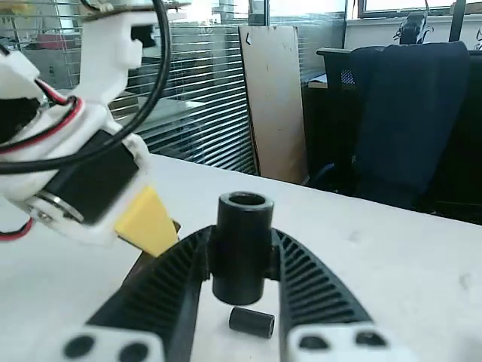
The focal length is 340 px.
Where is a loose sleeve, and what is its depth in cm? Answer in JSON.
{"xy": [250, 322], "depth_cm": 26.5}
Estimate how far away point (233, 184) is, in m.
0.559
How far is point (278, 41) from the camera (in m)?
1.697
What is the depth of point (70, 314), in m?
0.299
